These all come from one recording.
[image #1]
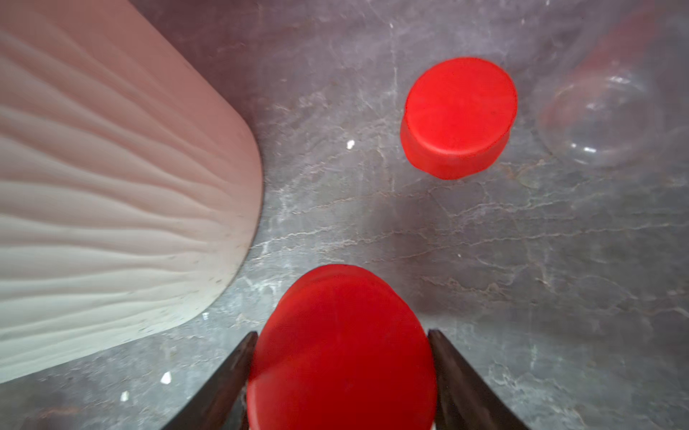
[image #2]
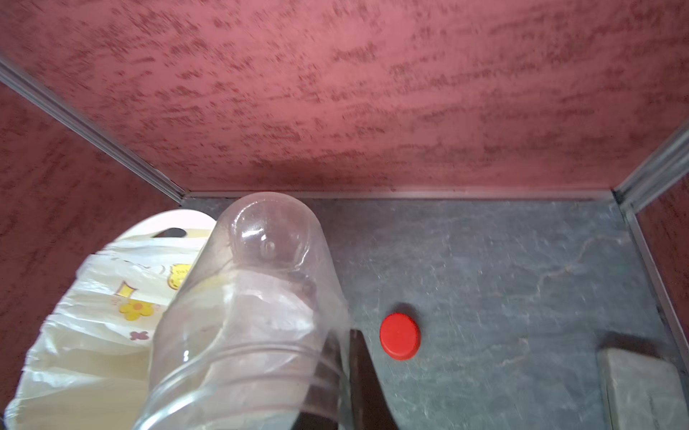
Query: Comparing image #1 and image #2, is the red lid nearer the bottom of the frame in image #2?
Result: yes
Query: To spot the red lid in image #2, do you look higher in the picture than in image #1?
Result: no
